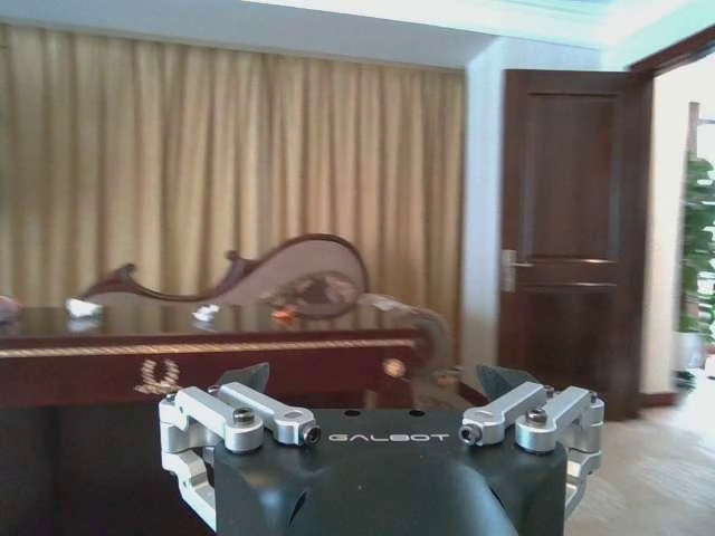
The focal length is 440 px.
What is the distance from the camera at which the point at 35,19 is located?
261.4cm

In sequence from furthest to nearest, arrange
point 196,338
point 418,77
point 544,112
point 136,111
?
point 418,77 > point 136,111 > point 544,112 > point 196,338

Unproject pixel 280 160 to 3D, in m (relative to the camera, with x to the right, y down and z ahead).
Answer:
(-0.523, -0.792, 3.138)

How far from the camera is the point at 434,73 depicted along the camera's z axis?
3.382 m

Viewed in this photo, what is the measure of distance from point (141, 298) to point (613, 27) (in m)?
3.238

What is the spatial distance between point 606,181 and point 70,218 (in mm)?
3317

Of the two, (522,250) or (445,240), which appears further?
(445,240)

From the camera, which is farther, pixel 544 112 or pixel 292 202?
pixel 292 202

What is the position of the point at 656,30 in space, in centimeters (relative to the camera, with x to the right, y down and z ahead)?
(166.3, -132.1, 239.4)

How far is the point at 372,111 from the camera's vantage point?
328.0cm

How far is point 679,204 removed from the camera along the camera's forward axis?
104.25 inches

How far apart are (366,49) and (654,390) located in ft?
9.375

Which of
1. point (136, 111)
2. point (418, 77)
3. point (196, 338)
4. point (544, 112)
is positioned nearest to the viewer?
point (196, 338)

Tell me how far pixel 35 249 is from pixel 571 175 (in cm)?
333.7

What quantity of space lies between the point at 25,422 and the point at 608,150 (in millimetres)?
2936

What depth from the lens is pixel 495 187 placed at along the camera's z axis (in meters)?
2.601

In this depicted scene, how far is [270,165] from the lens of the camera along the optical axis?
3.129m

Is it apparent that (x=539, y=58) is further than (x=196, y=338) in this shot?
Yes

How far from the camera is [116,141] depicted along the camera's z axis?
9.419 feet

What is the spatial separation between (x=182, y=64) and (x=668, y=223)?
129.32 inches

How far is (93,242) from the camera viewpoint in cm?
286.7

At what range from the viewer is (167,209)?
296.3 cm

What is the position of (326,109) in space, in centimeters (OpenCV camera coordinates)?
(-19.9, -117.9, 320.4)
